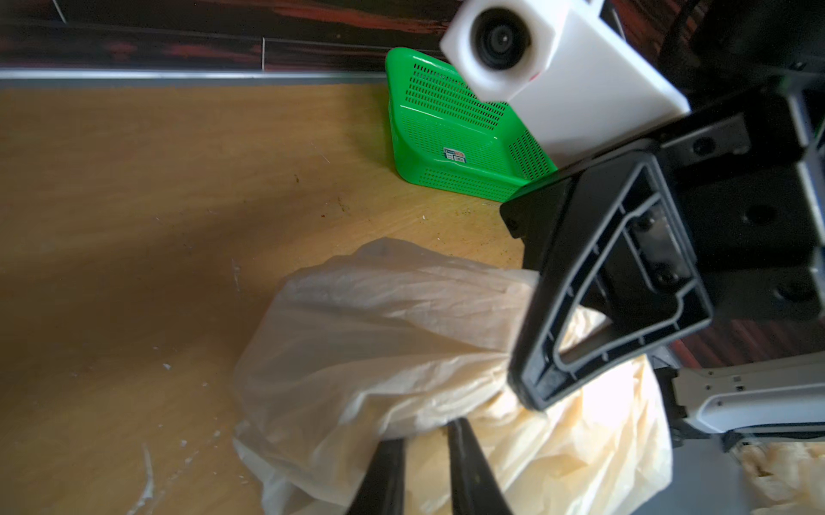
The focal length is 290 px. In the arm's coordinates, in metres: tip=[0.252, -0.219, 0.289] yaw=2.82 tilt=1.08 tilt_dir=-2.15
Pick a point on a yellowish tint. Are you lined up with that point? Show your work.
Yellowish tint: pixel (558, 446)
Spot straight below the gripper: (423, 424)
Gap right in the picture ≈ 0.046 m
Gap up in the picture ≈ -0.006 m
Picture right, in the arm's axes = (cos(yaw), sin(yaw)) = (cos(2.82), sin(2.82)) = (-0.949, 0.316)
Picture up, in the arm's axes = (-sin(yaw), cos(yaw)) = (-0.316, -0.949)
Move = gap right × picture right + gap up × picture up = 0.046 × (-0.949, 0.316) + (-0.006) × (-0.316, -0.949) = (-0.042, 0.020) m
New position = tip + move = (0.252, -0.219) + (-0.042, 0.020) = (0.210, -0.199) m
Length of the move = √((-0.042)² + 0.020²) = 0.047 m
Lined up (within 0.02 m)? 0.047 ≥ 0.02, so no
